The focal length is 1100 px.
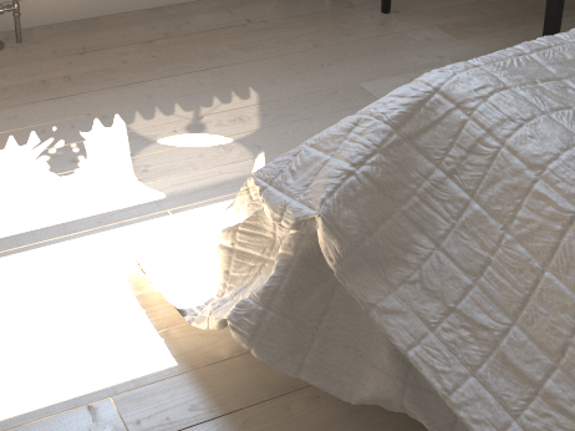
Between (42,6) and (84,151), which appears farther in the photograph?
(42,6)

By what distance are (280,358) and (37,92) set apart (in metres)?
1.24

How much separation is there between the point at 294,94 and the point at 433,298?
1224 millimetres

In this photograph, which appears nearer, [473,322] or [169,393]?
[473,322]

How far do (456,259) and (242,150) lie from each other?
0.99 meters

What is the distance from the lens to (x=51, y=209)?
215 centimetres

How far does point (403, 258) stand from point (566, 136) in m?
0.28

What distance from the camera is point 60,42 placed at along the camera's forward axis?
2820 mm

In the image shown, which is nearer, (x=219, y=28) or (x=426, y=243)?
(x=426, y=243)

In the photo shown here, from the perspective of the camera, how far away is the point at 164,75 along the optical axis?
2667 millimetres

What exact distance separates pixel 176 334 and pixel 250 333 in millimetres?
287

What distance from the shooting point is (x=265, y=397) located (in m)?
1.72

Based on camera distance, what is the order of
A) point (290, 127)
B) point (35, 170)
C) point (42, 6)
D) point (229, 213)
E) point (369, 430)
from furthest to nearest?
point (42, 6), point (290, 127), point (35, 170), point (229, 213), point (369, 430)

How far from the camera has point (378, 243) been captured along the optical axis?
150cm

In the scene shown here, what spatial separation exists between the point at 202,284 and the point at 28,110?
2.81 feet

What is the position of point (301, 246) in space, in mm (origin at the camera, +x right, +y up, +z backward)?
(21, -42, -1600)

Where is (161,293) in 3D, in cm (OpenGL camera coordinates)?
(-21, -12, -185)

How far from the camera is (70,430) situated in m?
1.66

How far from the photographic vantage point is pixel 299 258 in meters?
1.60

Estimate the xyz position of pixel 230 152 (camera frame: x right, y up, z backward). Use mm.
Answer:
(-121, 134, -2352)

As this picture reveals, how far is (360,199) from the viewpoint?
59.5 inches

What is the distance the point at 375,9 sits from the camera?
10.0 feet

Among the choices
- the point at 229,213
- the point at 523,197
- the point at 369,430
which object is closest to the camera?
the point at 523,197
